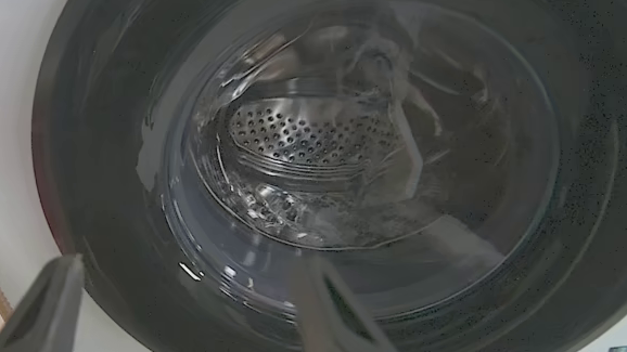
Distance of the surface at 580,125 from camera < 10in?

nope

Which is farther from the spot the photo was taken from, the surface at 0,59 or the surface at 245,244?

the surface at 245,244

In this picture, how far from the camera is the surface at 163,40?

14.6in

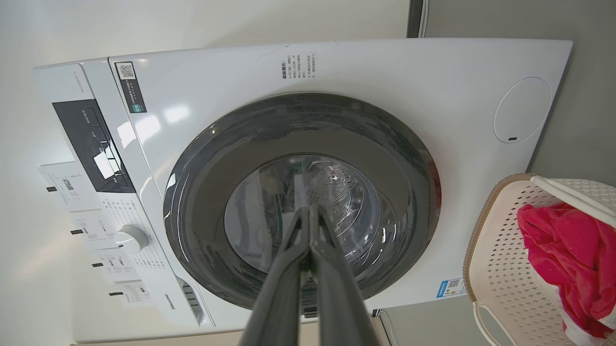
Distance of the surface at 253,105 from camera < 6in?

nope

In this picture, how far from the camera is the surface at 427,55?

13.4in

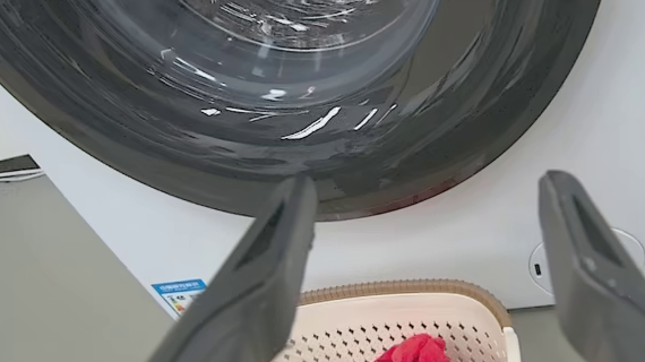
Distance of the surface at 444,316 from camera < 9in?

nope

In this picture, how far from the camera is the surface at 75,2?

18.3in

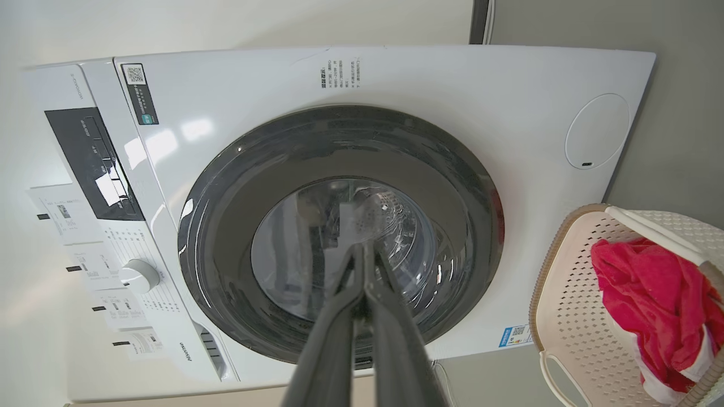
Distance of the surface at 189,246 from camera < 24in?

yep

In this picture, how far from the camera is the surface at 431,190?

15.3in

